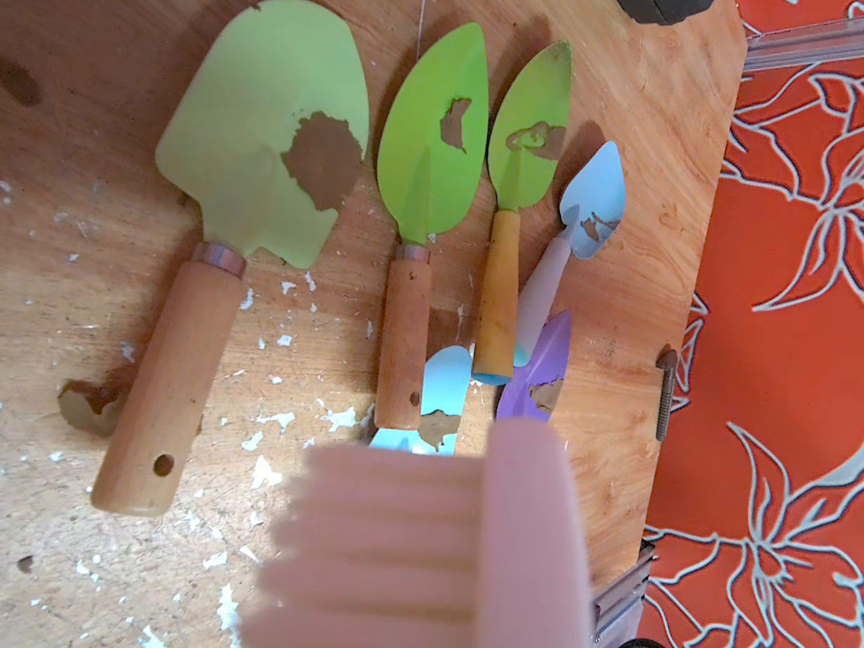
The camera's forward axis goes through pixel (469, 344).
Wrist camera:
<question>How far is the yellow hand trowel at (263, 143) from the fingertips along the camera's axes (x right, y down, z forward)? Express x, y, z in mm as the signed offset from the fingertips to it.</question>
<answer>(-87, -123, 95)</answer>
